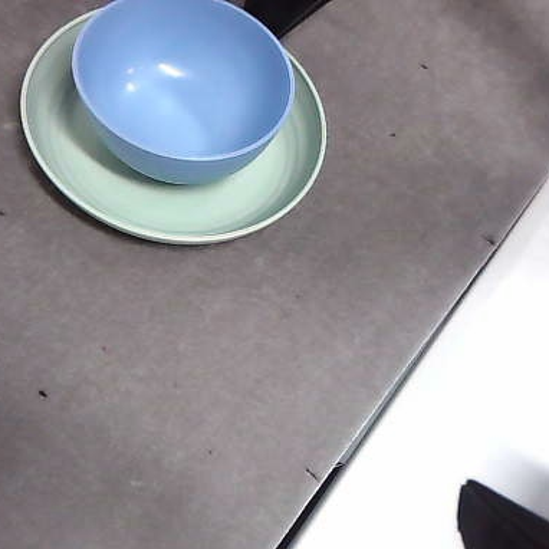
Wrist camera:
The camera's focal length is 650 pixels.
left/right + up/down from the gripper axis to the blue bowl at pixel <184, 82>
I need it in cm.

The gripper should go 3 cm left and 8 cm up.

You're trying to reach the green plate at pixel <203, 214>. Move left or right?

left

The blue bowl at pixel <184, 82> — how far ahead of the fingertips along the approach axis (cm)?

Around 39 cm forward.

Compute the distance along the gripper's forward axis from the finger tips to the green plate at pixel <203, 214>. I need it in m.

Something like 0.33 m.

